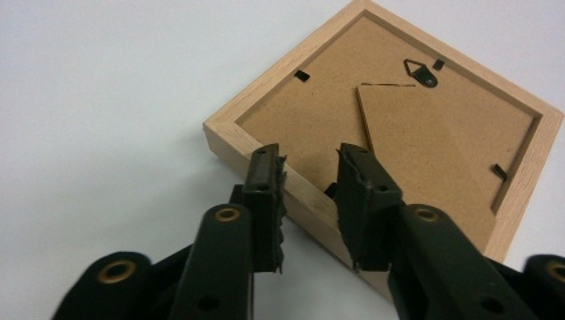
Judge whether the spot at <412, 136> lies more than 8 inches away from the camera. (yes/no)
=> no
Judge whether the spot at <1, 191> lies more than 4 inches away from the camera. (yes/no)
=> yes
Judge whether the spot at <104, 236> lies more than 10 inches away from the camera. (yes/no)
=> no
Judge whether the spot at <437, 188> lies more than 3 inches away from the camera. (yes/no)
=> yes
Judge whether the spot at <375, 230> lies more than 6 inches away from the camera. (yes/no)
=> no
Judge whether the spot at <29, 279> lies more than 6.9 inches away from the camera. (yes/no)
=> no
